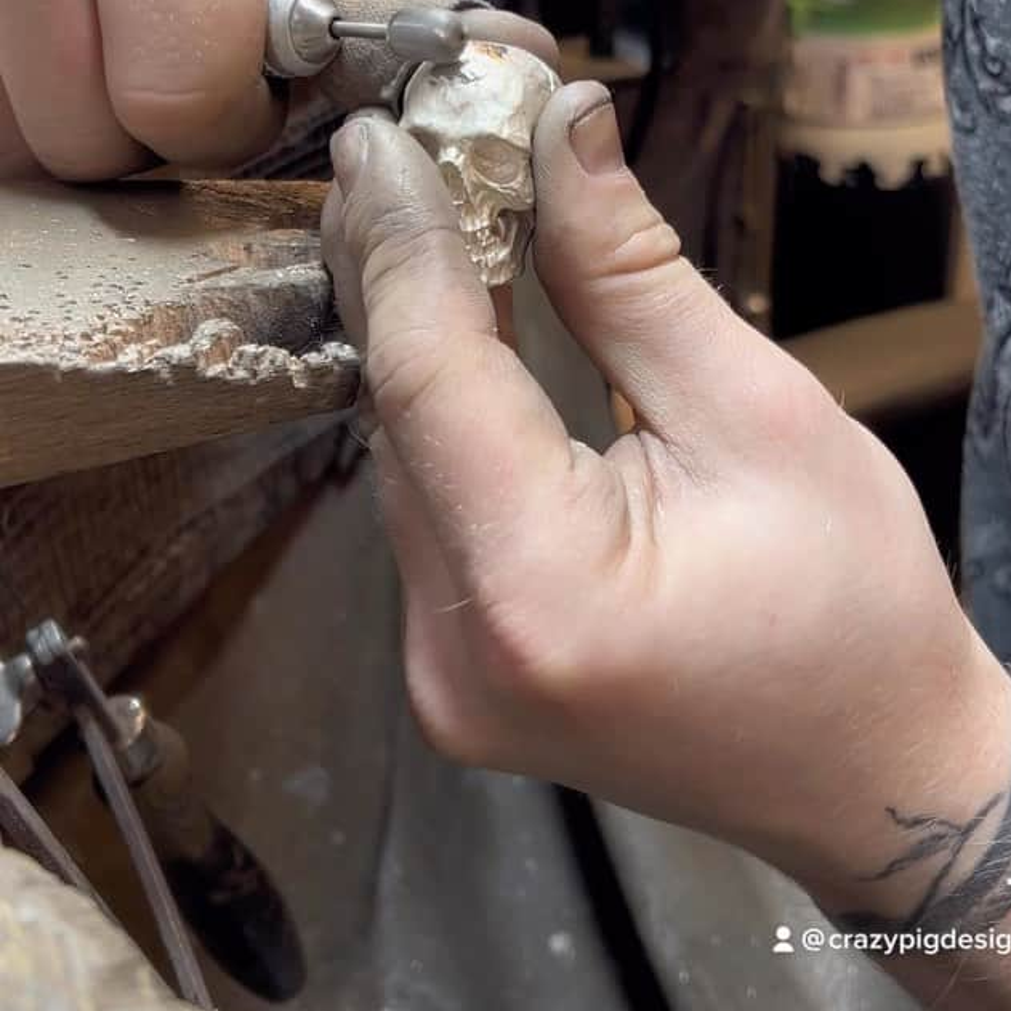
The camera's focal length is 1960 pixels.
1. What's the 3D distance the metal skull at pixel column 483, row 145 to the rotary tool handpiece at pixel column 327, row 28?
1.4 in.
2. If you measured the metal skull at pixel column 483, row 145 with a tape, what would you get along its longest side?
1.6 in.
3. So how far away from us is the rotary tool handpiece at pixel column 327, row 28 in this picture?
13.5 in.
